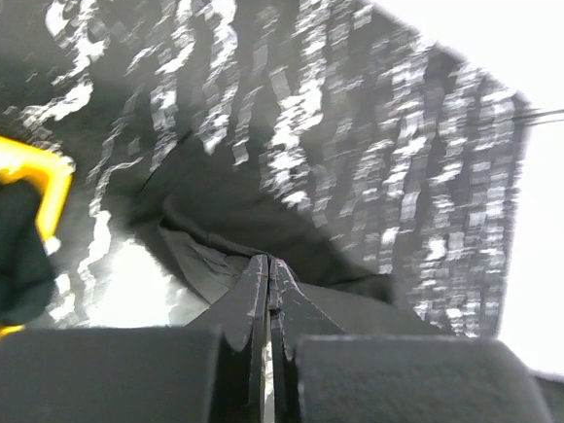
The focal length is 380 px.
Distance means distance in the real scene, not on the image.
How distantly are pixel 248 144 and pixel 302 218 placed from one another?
0.13 metres

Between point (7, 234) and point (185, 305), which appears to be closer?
point (7, 234)

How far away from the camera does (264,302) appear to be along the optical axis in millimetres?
95

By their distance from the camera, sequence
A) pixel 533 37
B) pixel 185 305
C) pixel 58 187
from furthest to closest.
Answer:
pixel 533 37
pixel 185 305
pixel 58 187

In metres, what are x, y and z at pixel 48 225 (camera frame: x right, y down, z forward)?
(-0.201, 0.012, 0.320)

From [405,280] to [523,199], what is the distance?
39.5 centimetres

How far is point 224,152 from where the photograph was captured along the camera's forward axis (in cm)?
46.5

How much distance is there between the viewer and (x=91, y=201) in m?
0.39

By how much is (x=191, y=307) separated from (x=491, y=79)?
70.6 cm

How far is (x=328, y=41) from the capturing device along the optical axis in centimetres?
53.7

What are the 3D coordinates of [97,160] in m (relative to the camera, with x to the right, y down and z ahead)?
(-0.193, -0.053, 0.392)

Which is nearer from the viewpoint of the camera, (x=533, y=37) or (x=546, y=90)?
(x=533, y=37)

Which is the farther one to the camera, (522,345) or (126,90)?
(522,345)

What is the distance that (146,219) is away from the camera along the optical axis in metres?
0.42

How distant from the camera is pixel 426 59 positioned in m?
0.65

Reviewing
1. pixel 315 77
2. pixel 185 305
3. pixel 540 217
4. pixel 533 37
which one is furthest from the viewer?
pixel 540 217

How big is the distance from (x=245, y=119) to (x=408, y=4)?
32.4 cm

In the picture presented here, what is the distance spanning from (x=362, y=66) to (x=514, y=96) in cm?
42.8

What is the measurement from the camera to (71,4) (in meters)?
0.37

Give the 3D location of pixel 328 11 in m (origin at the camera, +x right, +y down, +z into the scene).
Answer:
(0.065, -0.282, 0.534)

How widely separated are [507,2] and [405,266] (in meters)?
0.42

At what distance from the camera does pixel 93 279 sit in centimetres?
39.7

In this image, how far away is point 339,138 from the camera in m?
0.56
